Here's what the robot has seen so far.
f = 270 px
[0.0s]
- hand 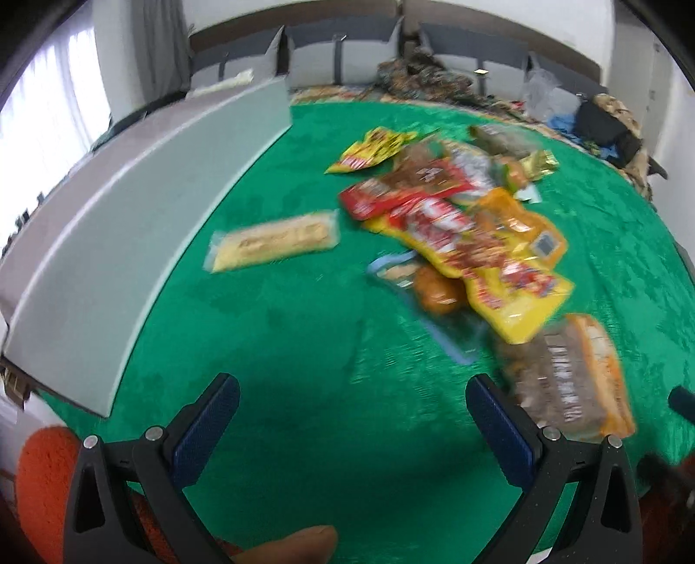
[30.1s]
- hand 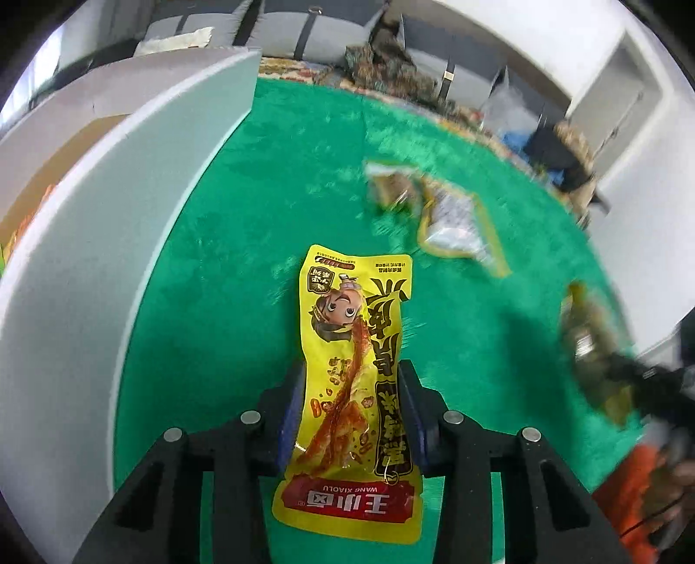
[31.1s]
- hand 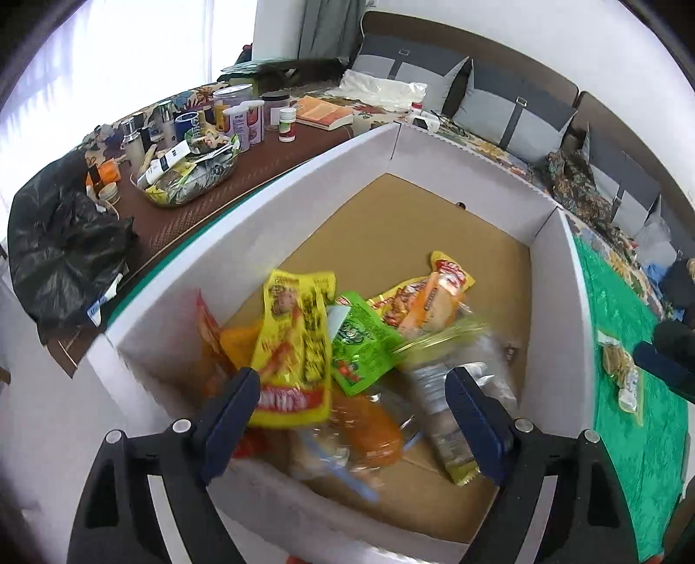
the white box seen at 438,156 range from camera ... 368 millimeters.
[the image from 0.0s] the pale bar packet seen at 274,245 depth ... 186 millimeters.
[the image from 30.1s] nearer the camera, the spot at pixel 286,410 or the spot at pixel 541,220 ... The spot at pixel 286,410.
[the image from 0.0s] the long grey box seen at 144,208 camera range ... 146 millimeters.
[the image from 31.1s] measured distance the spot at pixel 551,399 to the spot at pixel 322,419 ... 196 millimeters.
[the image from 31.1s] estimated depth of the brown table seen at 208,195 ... 444 millimeters.
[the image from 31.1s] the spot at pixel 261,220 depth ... 200 millimeters.
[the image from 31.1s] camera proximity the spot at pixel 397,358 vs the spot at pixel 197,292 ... The spot at pixel 197,292.
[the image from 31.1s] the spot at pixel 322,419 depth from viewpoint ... 154 millimeters.
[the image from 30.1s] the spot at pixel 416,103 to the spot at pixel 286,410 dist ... 1057 millimeters.
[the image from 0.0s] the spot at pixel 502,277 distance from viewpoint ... 126 millimeters.
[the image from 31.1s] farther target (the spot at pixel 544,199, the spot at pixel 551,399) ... The spot at pixel 544,199.
